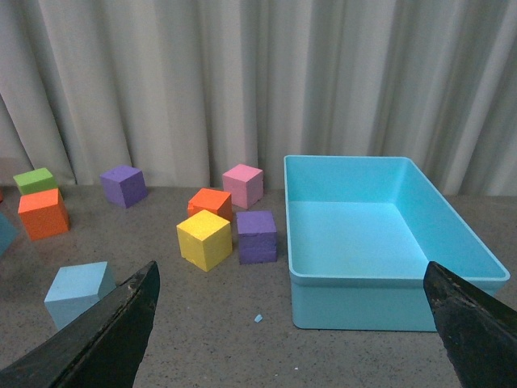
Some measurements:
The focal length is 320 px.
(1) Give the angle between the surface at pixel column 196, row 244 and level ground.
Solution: 89 deg
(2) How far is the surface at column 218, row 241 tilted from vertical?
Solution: 1 deg
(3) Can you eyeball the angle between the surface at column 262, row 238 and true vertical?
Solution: 1 deg
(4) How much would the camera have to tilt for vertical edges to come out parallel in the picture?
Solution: 29 deg
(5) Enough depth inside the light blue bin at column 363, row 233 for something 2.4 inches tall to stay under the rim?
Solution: yep
